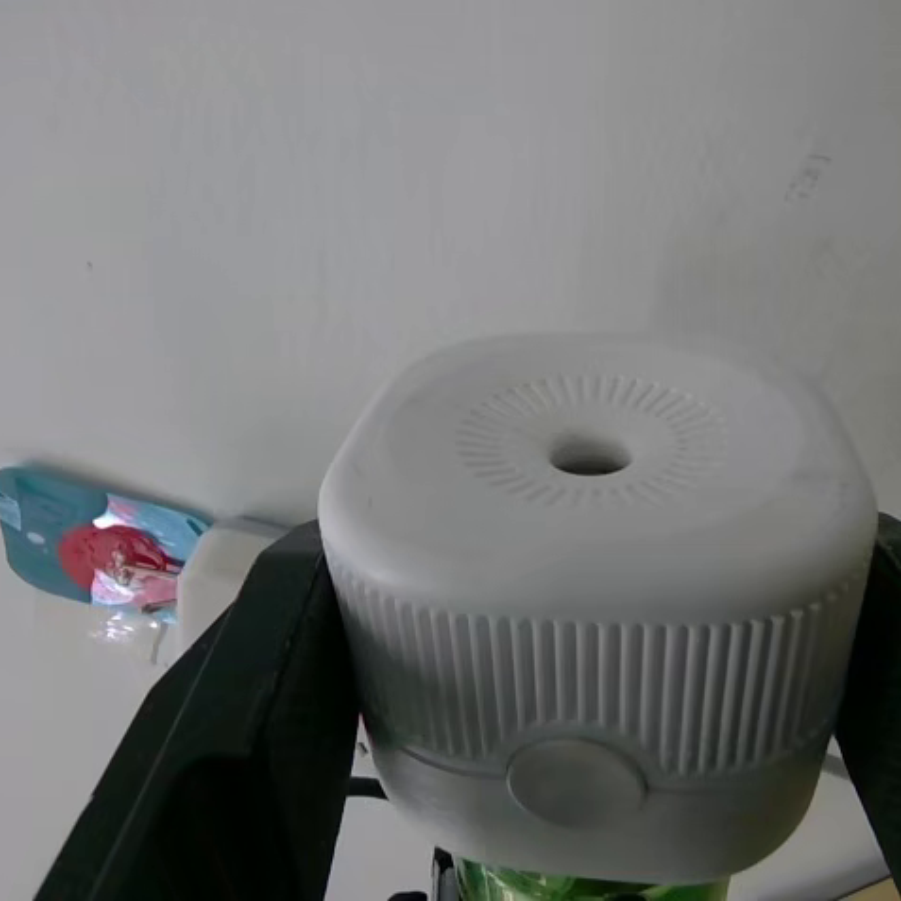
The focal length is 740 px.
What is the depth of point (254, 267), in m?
0.192
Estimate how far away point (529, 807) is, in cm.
7.4
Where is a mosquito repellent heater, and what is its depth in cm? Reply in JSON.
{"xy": [597, 541], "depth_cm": 6.6}
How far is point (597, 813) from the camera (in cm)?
7.3
